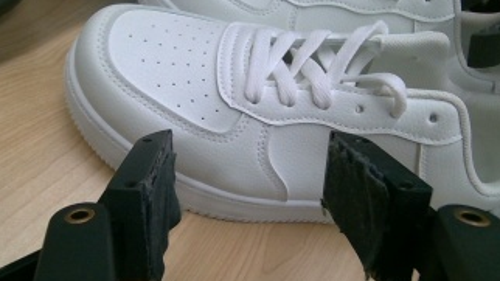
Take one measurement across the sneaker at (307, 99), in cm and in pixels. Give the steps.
True span ≈ 10.2 cm
Edges: (298, 221), (312, 32)
Apparent span = √((312 − 298)² + (221 − 32)²) = 190 px
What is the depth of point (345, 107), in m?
0.158
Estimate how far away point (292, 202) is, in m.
0.178
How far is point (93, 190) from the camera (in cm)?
18.1
